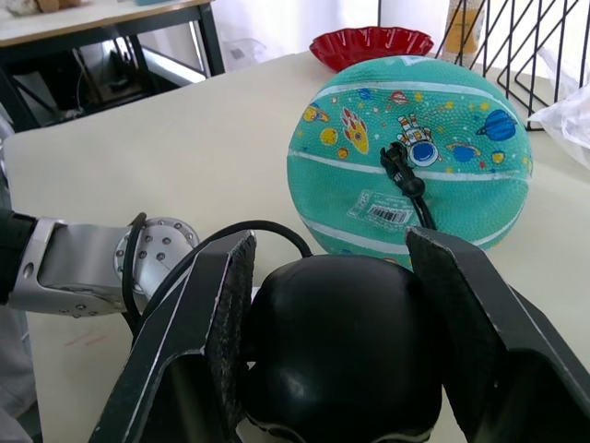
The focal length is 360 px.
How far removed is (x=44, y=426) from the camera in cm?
23.5

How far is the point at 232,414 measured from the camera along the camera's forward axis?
0.223 feet

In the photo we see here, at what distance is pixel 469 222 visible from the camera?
0.239m

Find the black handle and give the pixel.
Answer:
[336, 351]

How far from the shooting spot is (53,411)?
243 mm

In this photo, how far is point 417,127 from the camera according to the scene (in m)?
0.252

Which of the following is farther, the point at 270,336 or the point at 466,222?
the point at 466,222

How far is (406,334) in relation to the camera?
7.1 cm

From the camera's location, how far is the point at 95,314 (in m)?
0.247

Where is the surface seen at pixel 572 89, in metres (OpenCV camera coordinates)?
(0.393, -0.184, 0.508)

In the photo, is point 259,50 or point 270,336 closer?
point 270,336

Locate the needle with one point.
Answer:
(398, 159)

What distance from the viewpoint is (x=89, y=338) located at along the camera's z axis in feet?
0.934

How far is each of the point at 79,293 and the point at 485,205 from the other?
0.877ft

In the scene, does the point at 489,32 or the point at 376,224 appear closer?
the point at 376,224

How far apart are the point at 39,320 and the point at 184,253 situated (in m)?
0.164

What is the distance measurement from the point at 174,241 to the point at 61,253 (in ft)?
0.234

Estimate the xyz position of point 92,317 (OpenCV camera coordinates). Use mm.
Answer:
(-167, 81, 299)
